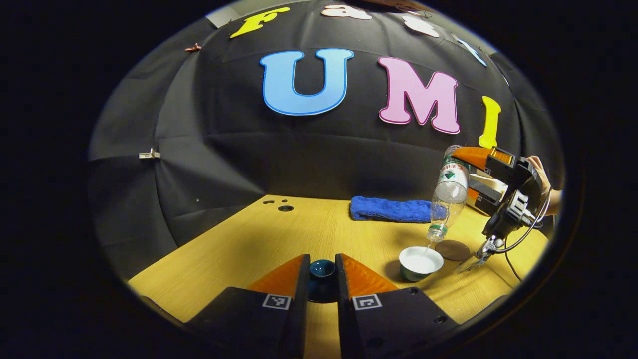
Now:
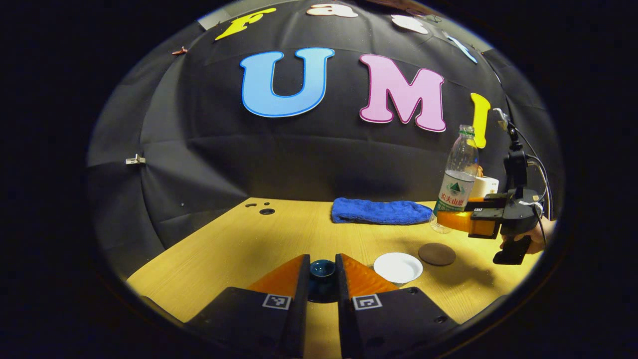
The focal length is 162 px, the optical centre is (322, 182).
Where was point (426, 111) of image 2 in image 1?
[442, 113]
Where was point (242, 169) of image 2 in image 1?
[261, 166]
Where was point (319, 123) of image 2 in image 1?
[340, 123]
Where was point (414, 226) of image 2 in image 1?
[430, 224]
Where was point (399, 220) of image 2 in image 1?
[416, 218]
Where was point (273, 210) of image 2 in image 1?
[291, 207]
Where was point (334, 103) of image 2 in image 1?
[354, 103]
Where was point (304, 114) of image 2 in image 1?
[326, 113]
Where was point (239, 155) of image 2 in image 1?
[258, 152]
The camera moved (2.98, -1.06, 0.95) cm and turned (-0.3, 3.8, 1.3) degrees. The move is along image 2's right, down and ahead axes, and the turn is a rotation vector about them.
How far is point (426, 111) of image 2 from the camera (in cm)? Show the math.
In image 1: (442, 113)
Lens distortion: too large to triangulate
Depth ≈ 42.9 cm
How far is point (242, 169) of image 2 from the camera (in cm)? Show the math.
In image 1: (261, 166)
Lens distortion: too large to triangulate
Depth ≈ 57.3 cm
